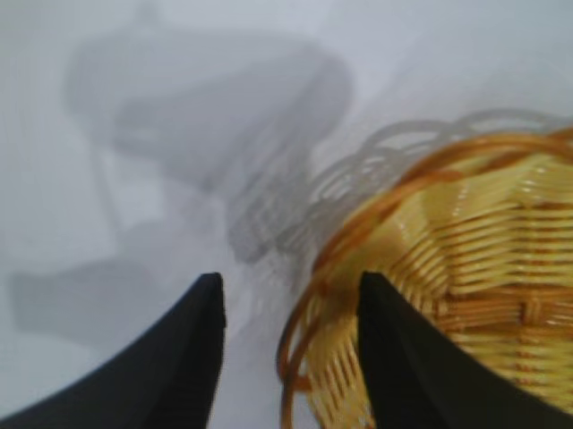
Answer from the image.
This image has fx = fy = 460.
Question: I want the one farther from the camera, the spot at 206,365 or the yellow-orange wicker basket at 466,269.
Answer: The yellow-orange wicker basket at 466,269

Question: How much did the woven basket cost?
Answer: Can't tell from the photo

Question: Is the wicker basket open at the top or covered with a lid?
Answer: Open at the top

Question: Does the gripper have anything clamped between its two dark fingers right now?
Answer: Nothing clearly visible between them

